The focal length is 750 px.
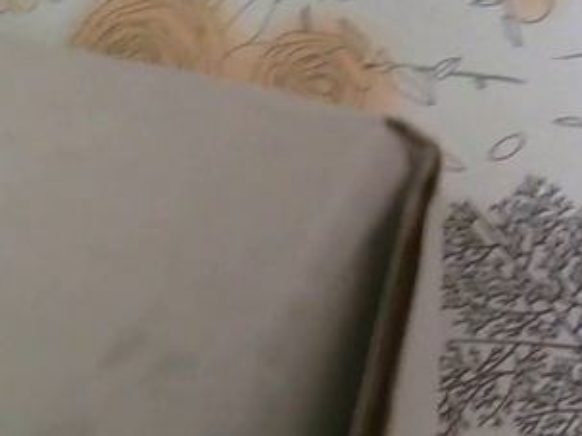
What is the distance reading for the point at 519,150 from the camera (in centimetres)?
15.0

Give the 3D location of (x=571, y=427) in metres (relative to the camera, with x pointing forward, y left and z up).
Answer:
(0.137, -0.054, -0.040)

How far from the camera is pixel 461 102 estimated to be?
15.5cm

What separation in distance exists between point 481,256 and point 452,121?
0.094 ft

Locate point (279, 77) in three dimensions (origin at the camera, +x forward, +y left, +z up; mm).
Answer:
(169, 2, 30)

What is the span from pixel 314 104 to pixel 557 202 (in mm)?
55

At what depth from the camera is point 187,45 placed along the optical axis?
7.00 inches

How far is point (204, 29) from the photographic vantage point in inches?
6.97

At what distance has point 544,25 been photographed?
5.99 inches

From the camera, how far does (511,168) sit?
0.149 m

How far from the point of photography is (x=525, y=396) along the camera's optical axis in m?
0.141

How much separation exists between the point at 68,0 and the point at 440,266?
111mm

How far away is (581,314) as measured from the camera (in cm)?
14.0

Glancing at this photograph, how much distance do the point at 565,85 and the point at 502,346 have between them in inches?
2.12

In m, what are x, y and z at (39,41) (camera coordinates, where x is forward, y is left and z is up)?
(0.191, 0.060, 0.042)

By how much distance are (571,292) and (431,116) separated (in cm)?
4.6

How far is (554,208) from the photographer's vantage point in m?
0.145
